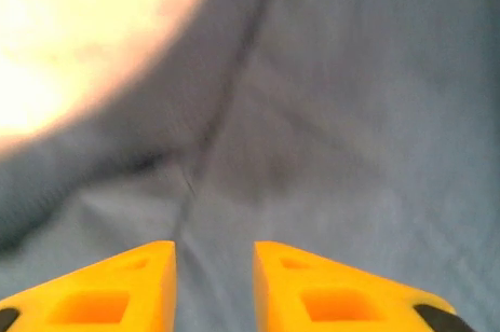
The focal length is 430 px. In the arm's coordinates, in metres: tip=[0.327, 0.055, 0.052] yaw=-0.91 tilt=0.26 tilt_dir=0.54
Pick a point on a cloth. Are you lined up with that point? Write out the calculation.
Cloth: pixel (354, 105)
Going straight down, the gripper lands at: (210, 203)
Error right in the picture ≈ 0.042 m
Error up in the picture ≈ 0.028 m
Picture right, in the arm's axes = (cos(yaw), sin(yaw)) = (cos(-0.91), sin(-0.91)) = (0.614, -0.790)
Picture up, in the arm's axes = (-sin(yaw), cos(yaw)) = (0.790, 0.614)
Move = error right * picture right + error up * picture up = 0.042 * (0.614, -0.790) + 0.028 * (0.790, 0.614) = (0.048, -0.016) m
New position = tip + move = (0.327, 0.055) + (0.048, -0.016) = (0.375, 0.039) m
Length of the move = sqrt(0.048^2 + (-0.016)^2) = 0.051 m
Lined up (within 0.02 m)? 0.051 >= 0.02, so no
